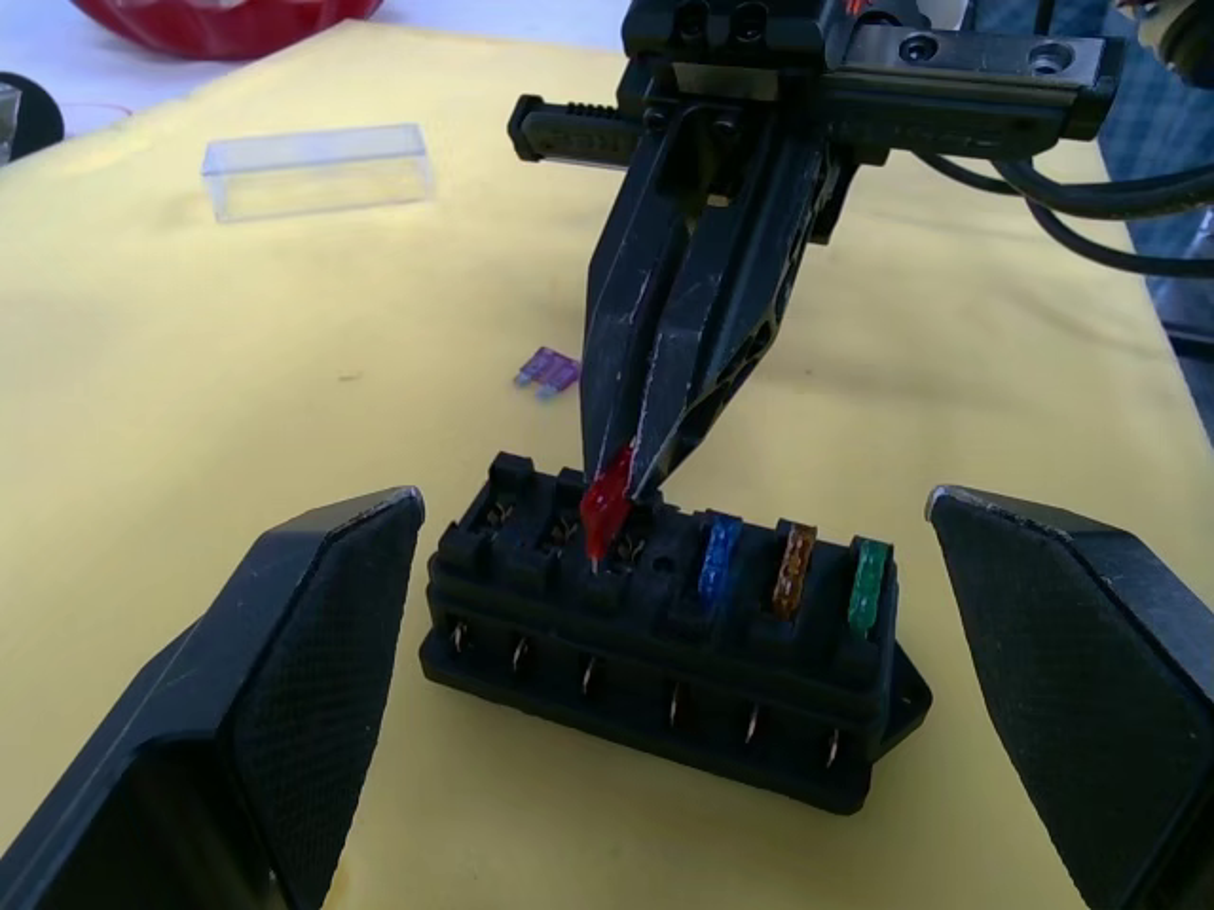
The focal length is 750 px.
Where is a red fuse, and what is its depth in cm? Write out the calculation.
Position in the image: (604, 509)
Edge pixels: (586, 544), (634, 447)
Size in the image = sqrt((634 - 586)^2 + (544 - 447)^2) = 108 px
True size ≈ 2.0 cm
Distance from the camera = focal length * true size / size in the image = 750 * 2.0 / 108 = 13.9 cm
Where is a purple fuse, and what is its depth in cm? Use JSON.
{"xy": [551, 374], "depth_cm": 24.7}
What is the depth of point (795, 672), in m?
0.132
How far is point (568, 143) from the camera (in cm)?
17.3
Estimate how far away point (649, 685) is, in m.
0.147
